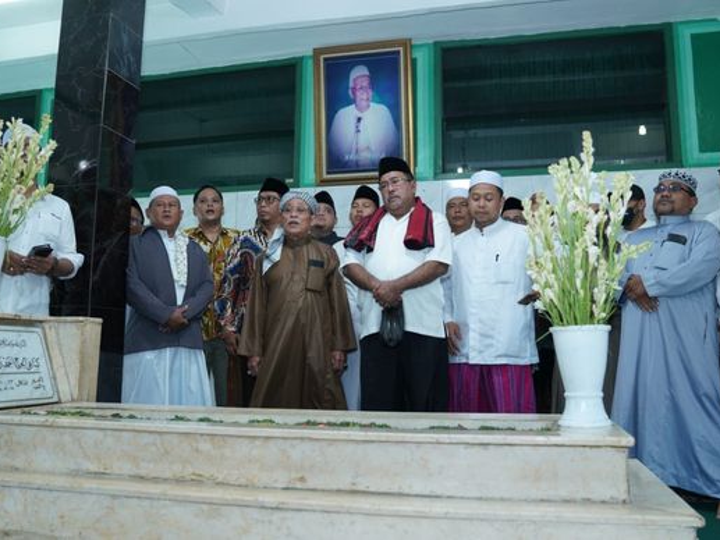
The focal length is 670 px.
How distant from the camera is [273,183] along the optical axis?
464cm

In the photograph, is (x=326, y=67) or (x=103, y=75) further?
(x=326, y=67)

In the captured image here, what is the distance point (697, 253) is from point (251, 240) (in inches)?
95.3

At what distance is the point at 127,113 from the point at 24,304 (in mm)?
1198

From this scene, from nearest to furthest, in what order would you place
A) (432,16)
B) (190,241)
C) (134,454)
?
(134,454)
(190,241)
(432,16)

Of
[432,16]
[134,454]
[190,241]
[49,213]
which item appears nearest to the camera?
[134,454]

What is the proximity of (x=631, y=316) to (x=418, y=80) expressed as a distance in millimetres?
3009

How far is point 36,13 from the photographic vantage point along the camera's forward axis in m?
5.97

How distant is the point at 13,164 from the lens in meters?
2.41

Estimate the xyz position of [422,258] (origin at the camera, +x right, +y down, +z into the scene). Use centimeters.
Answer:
(31, -6, 328)

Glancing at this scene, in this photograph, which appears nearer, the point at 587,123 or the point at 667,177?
the point at 667,177

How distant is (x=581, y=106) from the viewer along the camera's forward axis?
5.37 m

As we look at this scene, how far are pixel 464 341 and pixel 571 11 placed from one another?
3082mm

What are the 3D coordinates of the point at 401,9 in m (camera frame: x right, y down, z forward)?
(0.32, -2.01, 5.13)

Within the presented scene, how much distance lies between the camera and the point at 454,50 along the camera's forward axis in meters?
5.56

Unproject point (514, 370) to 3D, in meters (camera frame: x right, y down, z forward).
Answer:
(0.77, 0.50, 3.29)

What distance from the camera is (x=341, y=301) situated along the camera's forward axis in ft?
11.5

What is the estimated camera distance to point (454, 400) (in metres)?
3.40

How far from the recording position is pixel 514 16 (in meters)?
5.15

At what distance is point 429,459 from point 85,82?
9.73 ft

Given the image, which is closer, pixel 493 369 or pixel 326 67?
pixel 493 369

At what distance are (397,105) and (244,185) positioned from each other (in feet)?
4.97

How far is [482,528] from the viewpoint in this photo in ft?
4.77
